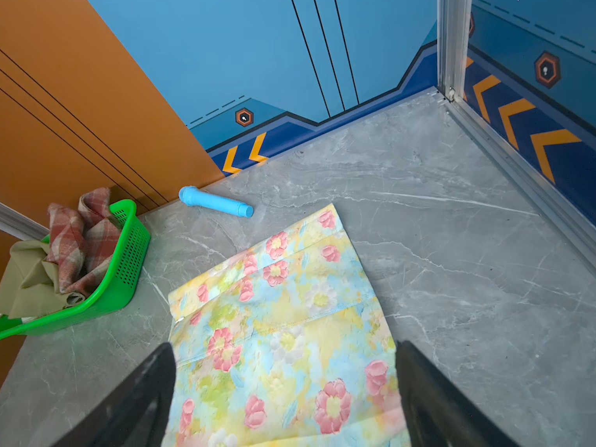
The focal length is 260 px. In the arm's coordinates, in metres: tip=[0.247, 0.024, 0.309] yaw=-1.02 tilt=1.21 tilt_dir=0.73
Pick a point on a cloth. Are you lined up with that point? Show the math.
Cloth: pixel (284, 346)
Where the gripper would land, going straight down: (386, 414)
Offset right in the image ~ -0.118 m
Offset up in the image ~ 0.075 m
Image right, in the arm's axes = (cos(yaw), sin(yaw)) = (cos(-1.02), sin(-1.02)) = (0.523, -0.852)
Image up, in the arm's axes = (-sin(yaw), cos(yaw)) = (0.852, 0.523)
Move = offset right * image right + offset up * image up = -0.118 * (0.523, -0.852) + 0.075 * (0.852, 0.523) = (0.002, 0.140) m
New position = tip + move = (0.247, 0.024) + (0.002, 0.140) = (0.249, 0.164) m
Length of the move = sqrt(0.002**2 + 0.140**2) = 0.140 m
Lined up (within 0.02 m)? 0.140 >= 0.02, so no
